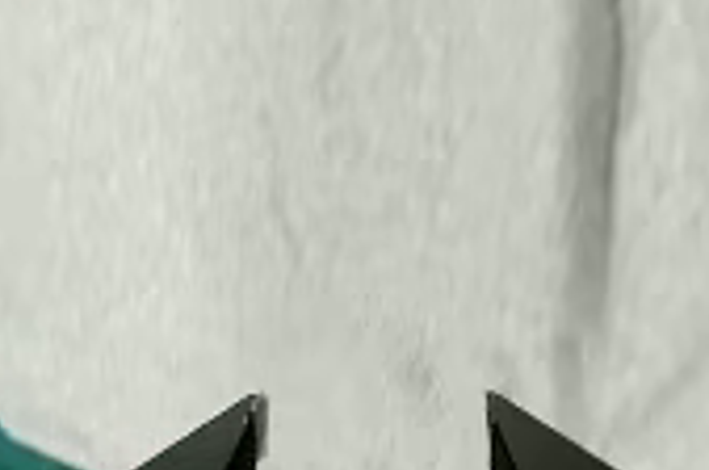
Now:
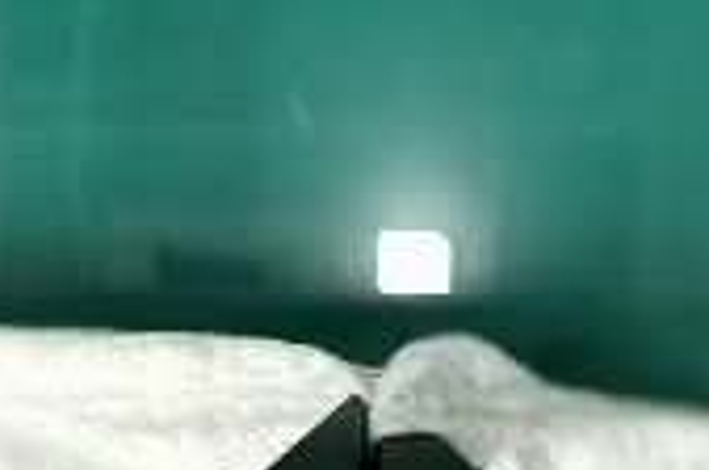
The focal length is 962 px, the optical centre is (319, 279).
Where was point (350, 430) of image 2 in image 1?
on the gripper
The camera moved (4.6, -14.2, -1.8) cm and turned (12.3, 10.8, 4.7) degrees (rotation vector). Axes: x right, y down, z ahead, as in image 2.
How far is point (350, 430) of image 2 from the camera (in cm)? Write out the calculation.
Same point in image 1: it moves with the camera, so can't triangulate
Depth ≈ 14.8 cm
